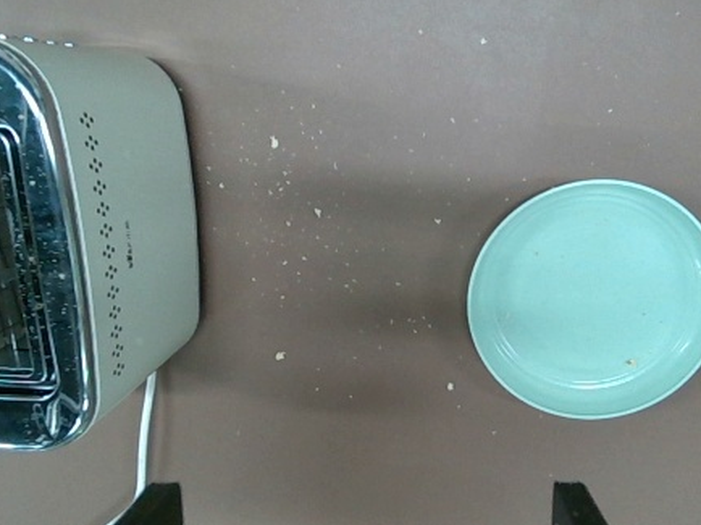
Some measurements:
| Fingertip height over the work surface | 14.1 inches |
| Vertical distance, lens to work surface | 19.6 inches |
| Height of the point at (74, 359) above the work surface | 7.0 inches |
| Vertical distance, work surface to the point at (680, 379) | 0.7 inches |
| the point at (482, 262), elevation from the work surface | 0.7 inches |
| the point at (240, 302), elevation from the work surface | 0.0 inches |
